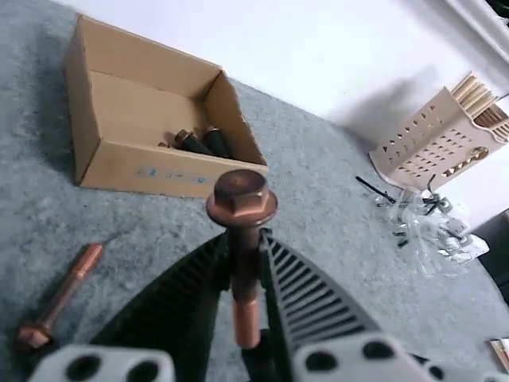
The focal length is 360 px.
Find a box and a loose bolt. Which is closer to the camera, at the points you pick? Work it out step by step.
Box: pixel (152, 119), depth ≈ 35.0 cm
Loose bolt: pixel (60, 298), depth ≈ 19.9 cm
Comparison: 19.9 < 35.0
Closer: loose bolt
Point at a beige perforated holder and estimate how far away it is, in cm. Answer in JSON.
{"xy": [445, 143], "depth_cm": 56.9}
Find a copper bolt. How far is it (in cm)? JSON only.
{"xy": [240, 200], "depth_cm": 10.9}
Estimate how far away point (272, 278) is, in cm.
10.5
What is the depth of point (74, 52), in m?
0.296
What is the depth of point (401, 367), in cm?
7.0
